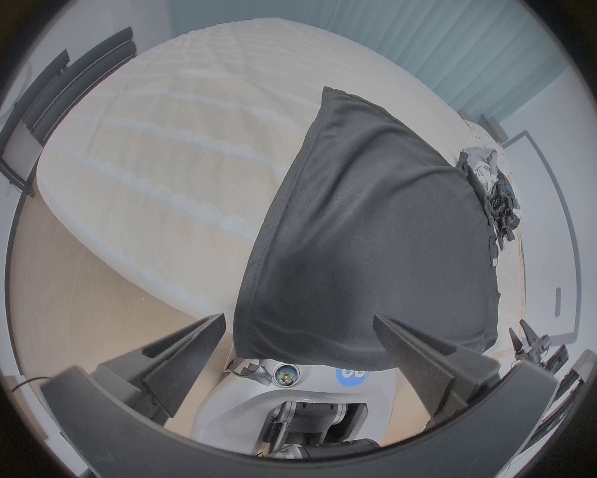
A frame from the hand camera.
(1) What depth does the camera see pixel (223, 152) at, in centimeters? Number only.
Solution: 15.2
(2) what is distance of pixel (359, 126) to the camera
Give it in centimeters. Number only.
Solution: 21.6
(3) Not the pixel distance, the real one: how far is pixel (313, 132) from pixel (240, 307), in centimeters? Number only.
Solution: 21.9
(4) distance camera pixel (313, 132)
Give it in centimeters. Number only.
Solution: 18.8
(5) If I'm looking through this camera, how far away is pixel (240, 307), in centimeters? Number only.
Solution: 12.5
(6) Given 38 cm, is pixel (257, 168) nearer the camera than that?
Solution: yes
(7) the depth at pixel (246, 354), in centimeters? Number only.
Solution: 12.6
